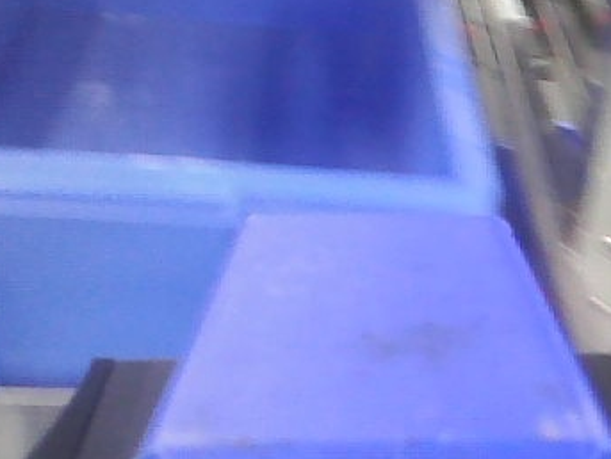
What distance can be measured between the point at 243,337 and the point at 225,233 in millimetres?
319

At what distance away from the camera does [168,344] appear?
1.505ft

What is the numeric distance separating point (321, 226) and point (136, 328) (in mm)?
358

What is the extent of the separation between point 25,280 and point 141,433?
35.3 cm

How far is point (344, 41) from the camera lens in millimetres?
810

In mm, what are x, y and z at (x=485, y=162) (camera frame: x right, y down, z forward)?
(84, -31, 408)

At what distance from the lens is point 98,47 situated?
774mm

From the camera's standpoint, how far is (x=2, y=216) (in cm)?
39.9

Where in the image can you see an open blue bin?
[162,162]

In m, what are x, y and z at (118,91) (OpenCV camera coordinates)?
(-0.150, -0.112, 0.724)

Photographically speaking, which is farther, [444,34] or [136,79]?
[136,79]

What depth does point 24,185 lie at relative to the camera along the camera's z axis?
0.39 metres

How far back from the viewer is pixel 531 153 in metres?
0.69

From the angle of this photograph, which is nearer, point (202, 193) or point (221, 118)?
point (202, 193)

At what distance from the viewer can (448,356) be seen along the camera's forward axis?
3.19 inches

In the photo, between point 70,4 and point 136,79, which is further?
point 70,4

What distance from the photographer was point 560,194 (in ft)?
2.13
